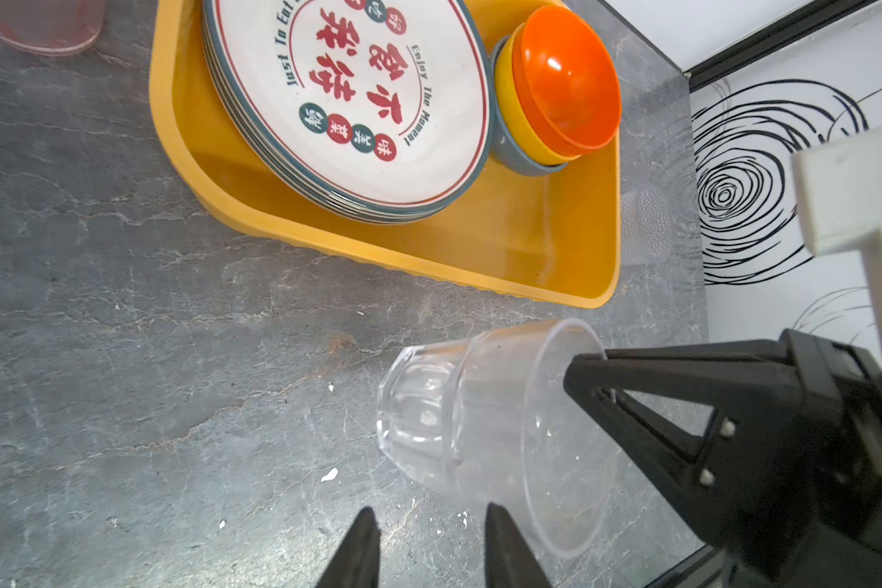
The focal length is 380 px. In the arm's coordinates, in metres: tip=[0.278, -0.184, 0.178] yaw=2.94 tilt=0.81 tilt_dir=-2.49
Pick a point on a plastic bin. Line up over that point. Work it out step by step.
Plastic bin: pixel (526, 238)
Where the gripper would land: (269, 423)
Offset right in the picture ~ 0.232 m
Offset up in the picture ~ 0.145 m
Picture right, in the arm's axes = (cos(yaw), sin(yaw)) = (cos(2.94), sin(2.94)) = (-0.980, 0.200)
Picture up, in the arm's axes = (-sin(yaw), cos(yaw)) = (-0.200, -0.980)
Move = offset right * picture right + offset up * picture up = 0.232 * (-0.980, 0.200) + 0.145 * (-0.200, -0.980) = (-0.256, -0.096) m
Goal = tip + move = (0.278, -0.184) + (-0.256, -0.096) = (0.022, -0.280) m
Length of the move = sqrt((-0.256)**2 + (-0.096)**2) = 0.273 m
Lined up before the move (within 0.02 m)? 0.273 >= 0.02, so no
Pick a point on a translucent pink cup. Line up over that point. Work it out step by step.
Translucent pink cup: pixel (35, 4)
Where the gripper would land: (269, 423)
Offset right in the picture ~ -0.120 m
Offset up in the picture ~ 0.204 m
Picture right, in the arm's axes = (cos(yaw), sin(yaw)) = (cos(2.94), sin(2.94)) = (-0.980, 0.200)
Picture up, in the arm's axes = (-sin(yaw), cos(yaw)) = (-0.200, -0.980)
Move = offset right * picture right + offset up * picture up = -0.120 * (-0.980, 0.200) + 0.204 * (-0.200, -0.980) = (0.077, -0.224) m
Goal = tip + move = (0.278, -0.184) + (0.077, -0.224) = (0.355, -0.408) m
Length of the move = sqrt(0.077**2 + (-0.224)**2) = 0.237 m
Lined up before the move (within 0.02 m)? 0.237 >= 0.02, so no
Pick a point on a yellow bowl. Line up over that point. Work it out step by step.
Yellow bowl: pixel (526, 138)
Where the gripper would land: (269, 423)
Offset right in the picture ~ 0.173 m
Offset up in the picture ~ 0.202 m
Picture right, in the arm's axes = (cos(yaw), sin(yaw)) = (cos(2.94), sin(2.94)) = (-0.980, 0.200)
Picture up, in the arm's axes = (-sin(yaw), cos(yaw)) = (-0.200, -0.980)
Move = offset right * picture right + offset up * picture up = 0.173 * (-0.980, 0.200) + 0.202 * (-0.200, -0.980) = (-0.210, -0.163) m
Goal = tip + move = (0.278, -0.184) + (-0.210, -0.163) = (0.068, -0.347) m
Length of the move = sqrt((-0.210)**2 + (-0.163)**2) = 0.266 m
Lined up before the move (within 0.02 m)? 0.266 >= 0.02, so no
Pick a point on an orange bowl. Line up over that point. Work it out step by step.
Orange bowl: pixel (563, 67)
Where the gripper would land: (269, 423)
Offset right in the picture ~ 0.213 m
Offset up in the picture ~ 0.270 m
Picture right, in the arm's axes = (cos(yaw), sin(yaw)) = (cos(2.94), sin(2.94)) = (-0.980, 0.200)
Picture up, in the arm's axes = (-sin(yaw), cos(yaw)) = (-0.200, -0.980)
Move = offset right * picture right + offset up * picture up = 0.213 * (-0.980, 0.200) + 0.270 * (-0.200, -0.980) = (-0.263, -0.222) m
Goal = tip + move = (0.278, -0.184) + (-0.263, -0.222) = (0.015, -0.406) m
Length of the move = sqrt((-0.263)**2 + (-0.222)**2) = 0.344 m
Lined up before the move (within 0.02 m)? 0.344 >= 0.02, so no
